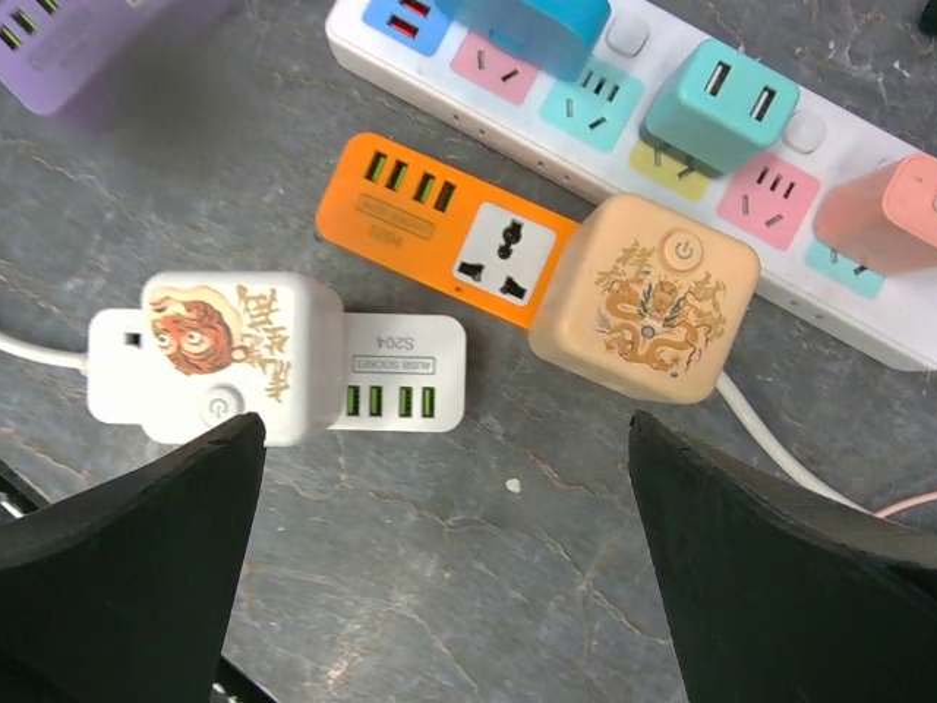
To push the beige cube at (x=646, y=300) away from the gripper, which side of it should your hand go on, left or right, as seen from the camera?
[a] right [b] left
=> [b] left
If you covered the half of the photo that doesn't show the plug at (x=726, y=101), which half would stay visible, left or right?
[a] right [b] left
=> [a] right
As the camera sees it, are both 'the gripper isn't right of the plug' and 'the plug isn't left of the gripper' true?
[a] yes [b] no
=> [a] yes
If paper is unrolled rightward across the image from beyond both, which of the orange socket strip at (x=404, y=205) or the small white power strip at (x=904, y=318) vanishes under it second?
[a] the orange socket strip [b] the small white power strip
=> [b] the small white power strip
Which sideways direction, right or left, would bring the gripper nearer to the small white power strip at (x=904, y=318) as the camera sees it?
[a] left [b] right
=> [b] right
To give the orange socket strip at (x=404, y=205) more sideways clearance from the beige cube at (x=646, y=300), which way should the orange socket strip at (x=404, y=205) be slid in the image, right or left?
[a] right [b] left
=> [b] left
